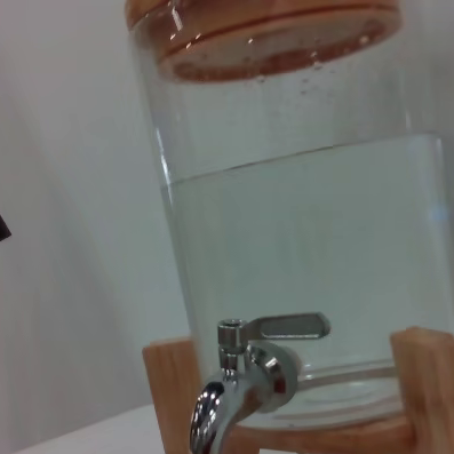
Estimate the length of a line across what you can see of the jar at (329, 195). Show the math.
Physical size: about 14.1 cm
Opposite edges: (169, 224), (442, 175)
Size in the image = sqrt((442 - 169)^2 + (224 - 175)^2) = 277 px
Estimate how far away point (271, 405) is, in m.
0.328
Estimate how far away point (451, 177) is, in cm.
44.6
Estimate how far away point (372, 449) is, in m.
0.317
